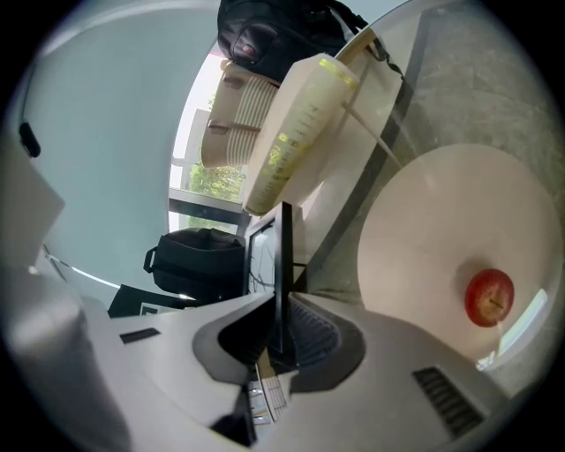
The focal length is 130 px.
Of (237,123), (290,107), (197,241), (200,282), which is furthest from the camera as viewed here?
(197,241)

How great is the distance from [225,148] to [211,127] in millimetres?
72

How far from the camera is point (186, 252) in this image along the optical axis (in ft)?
1.196

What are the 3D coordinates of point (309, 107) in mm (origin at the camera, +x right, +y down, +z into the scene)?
(22, -102, 90)

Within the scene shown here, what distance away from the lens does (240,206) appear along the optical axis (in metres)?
0.712

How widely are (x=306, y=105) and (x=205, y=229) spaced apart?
1.977 feet

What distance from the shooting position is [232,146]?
12.92 inches

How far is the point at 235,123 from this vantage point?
0.907ft

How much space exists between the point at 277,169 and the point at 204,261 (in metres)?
0.363

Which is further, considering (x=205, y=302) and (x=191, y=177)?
(x=191, y=177)

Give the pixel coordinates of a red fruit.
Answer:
(488,298)

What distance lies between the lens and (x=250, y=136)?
12.56 inches

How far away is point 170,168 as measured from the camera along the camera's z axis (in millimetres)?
406

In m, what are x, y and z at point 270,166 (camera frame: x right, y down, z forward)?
(-0.016, -0.069, 0.146)

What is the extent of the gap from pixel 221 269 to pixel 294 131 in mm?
397

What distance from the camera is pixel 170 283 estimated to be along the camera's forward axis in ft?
1.305

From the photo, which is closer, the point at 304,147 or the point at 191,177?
the point at 304,147

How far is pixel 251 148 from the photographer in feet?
1.129
